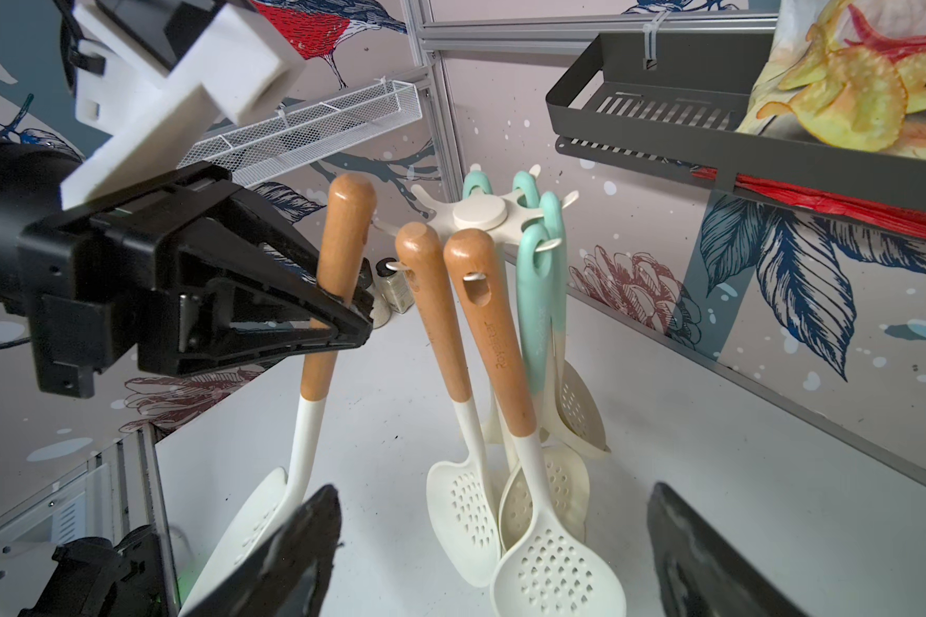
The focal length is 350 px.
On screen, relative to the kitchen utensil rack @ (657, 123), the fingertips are lower.
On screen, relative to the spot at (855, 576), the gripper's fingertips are higher.
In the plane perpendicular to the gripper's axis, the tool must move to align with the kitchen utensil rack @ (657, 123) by 144 millimetres right and 79 millimetres up.
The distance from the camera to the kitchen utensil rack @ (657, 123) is 309 millimetres.
